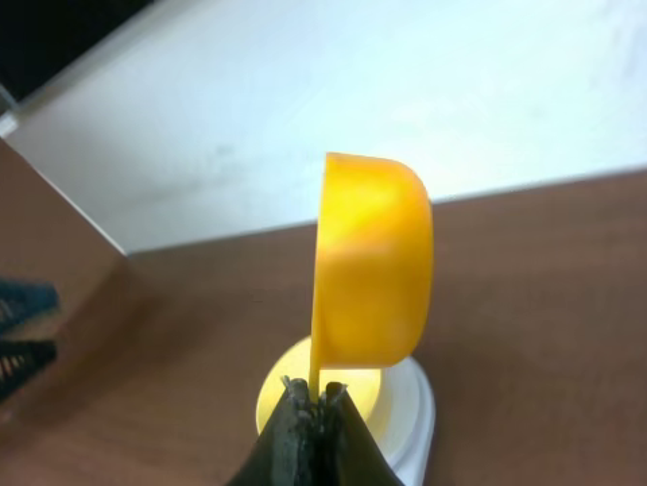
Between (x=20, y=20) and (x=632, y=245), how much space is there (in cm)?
103.0

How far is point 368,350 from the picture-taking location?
0.098m

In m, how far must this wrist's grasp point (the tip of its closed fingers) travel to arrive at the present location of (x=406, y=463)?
0.294

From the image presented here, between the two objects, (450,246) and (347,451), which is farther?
(450,246)

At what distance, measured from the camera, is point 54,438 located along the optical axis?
2.142ft

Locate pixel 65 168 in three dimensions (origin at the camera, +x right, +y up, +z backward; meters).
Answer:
(-0.550, 0.160, -0.926)

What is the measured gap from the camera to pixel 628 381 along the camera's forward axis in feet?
1.098

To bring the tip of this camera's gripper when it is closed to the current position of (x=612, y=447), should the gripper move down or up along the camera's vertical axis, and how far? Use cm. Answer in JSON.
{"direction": "down", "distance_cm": 11.0}

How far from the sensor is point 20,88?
923mm

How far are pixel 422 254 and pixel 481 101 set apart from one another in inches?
18.25

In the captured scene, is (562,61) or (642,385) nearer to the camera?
(642,385)

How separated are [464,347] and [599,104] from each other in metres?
0.291

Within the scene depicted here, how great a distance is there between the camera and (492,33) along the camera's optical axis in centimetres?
44.5

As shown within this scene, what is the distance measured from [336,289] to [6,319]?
0.235m

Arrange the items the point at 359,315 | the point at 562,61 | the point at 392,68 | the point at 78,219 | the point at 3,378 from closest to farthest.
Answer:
1. the point at 359,315
2. the point at 3,378
3. the point at 562,61
4. the point at 392,68
5. the point at 78,219

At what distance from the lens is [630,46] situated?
1.345ft

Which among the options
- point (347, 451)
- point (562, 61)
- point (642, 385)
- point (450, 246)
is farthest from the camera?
point (450, 246)

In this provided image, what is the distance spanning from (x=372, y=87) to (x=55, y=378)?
0.748 metres

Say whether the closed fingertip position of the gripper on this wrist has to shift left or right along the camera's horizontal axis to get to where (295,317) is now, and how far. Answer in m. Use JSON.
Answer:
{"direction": "left", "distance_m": 0.036}

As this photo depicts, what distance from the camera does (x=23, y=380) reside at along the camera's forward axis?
0.305m

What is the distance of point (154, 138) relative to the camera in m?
0.750

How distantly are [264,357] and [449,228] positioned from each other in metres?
0.289

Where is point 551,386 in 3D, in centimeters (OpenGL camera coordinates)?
(18.9, -11.9, -36.0)

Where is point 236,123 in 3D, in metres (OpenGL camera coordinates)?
(-0.131, 0.180, -0.658)

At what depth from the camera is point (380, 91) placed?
0.536 metres

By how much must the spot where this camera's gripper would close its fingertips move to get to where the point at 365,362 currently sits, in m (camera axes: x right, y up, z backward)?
(0.010, 0.007, -0.005)

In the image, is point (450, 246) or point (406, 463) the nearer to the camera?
point (406, 463)
